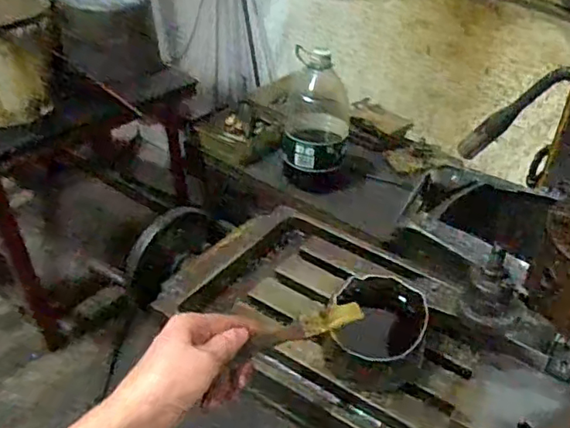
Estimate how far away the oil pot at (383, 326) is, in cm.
58.4
